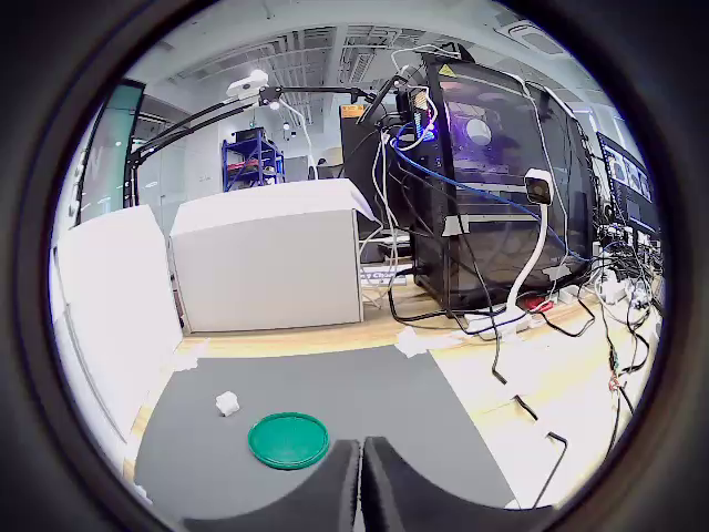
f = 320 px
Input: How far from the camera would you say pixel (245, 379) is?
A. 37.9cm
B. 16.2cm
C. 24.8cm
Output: A
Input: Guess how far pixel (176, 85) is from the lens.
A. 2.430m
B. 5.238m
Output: A
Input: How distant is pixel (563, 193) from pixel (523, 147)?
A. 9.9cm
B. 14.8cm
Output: B
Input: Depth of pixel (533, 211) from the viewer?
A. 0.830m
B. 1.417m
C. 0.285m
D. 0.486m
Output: D
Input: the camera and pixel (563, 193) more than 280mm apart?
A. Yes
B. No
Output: A
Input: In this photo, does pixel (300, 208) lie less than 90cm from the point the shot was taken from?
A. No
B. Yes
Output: B
